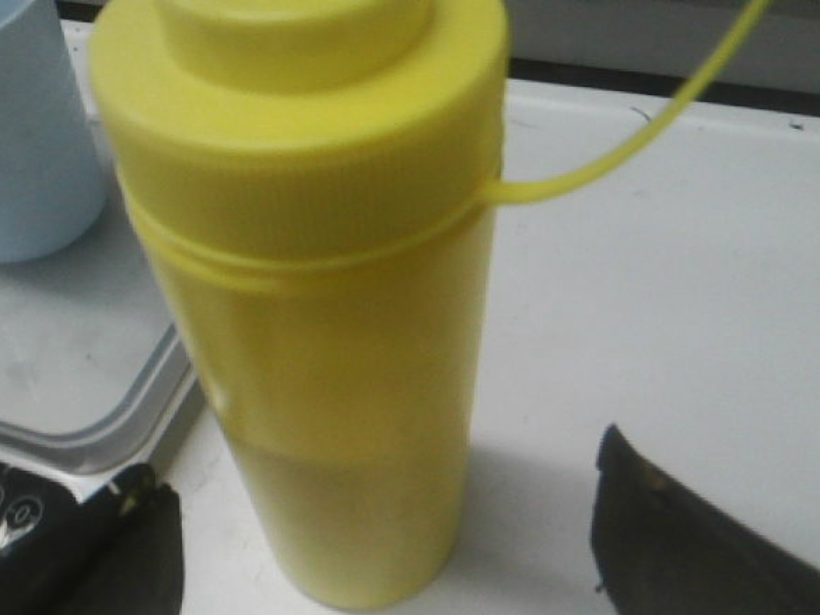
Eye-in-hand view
Which way is the cup at (13,168) from the fingertips, left or right, and how far (cm)? left 11.3
How far does the hand have to reach forward to get level with the cup at (13,168) (cm)? Digits only. 11.8
vertical gripper-frame offset to the cup at (13,168) (cm)? up 3.9
